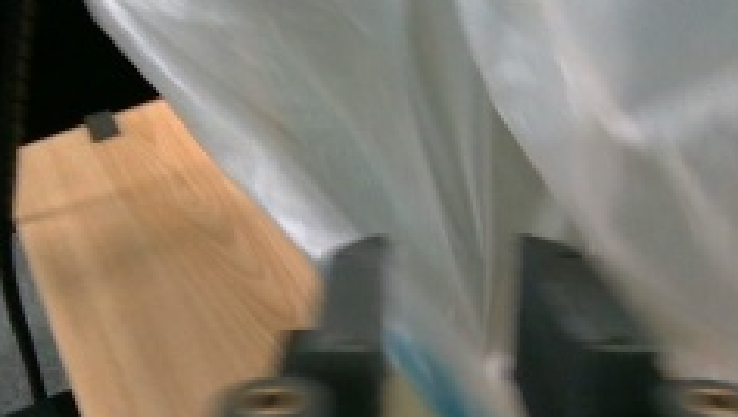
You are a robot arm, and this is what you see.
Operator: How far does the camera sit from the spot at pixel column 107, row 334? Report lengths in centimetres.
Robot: 32.5 centimetres.
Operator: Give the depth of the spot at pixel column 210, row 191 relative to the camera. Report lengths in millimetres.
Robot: 423 millimetres.
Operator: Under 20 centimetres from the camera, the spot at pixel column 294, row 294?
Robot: No.
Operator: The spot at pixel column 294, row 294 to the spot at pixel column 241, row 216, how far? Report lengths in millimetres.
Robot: 82 millimetres.
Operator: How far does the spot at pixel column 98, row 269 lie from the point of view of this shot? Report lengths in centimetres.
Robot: 37.2 centimetres.
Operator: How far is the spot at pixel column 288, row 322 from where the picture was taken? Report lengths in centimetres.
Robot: 31.5 centimetres.
